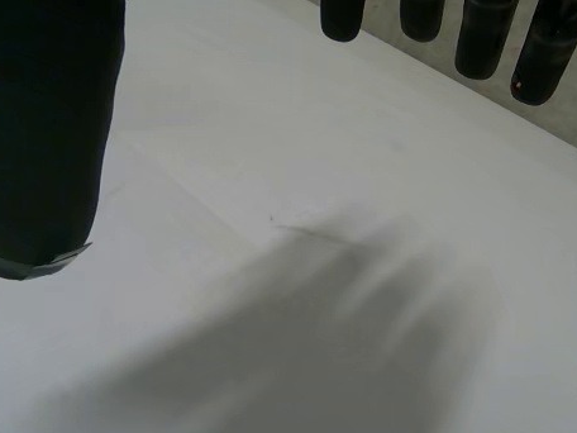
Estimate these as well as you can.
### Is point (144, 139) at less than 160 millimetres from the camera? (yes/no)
No

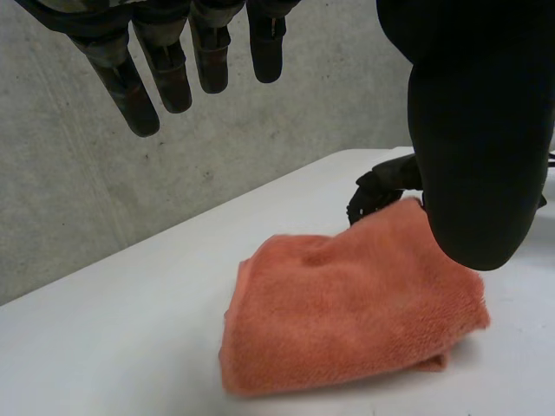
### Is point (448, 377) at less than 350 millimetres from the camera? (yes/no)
Yes

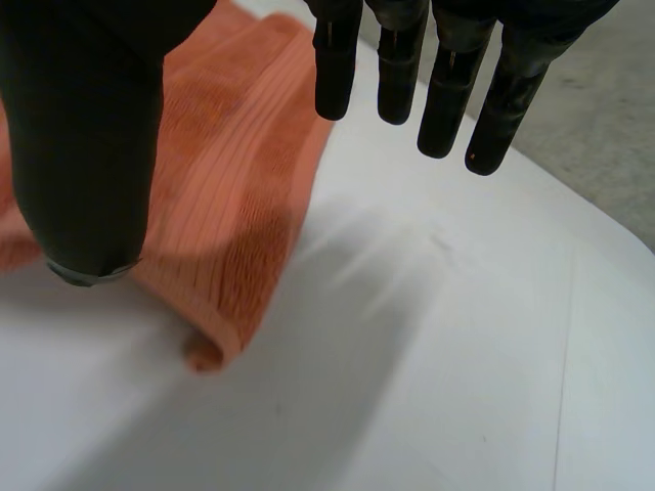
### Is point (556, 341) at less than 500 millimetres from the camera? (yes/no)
Yes

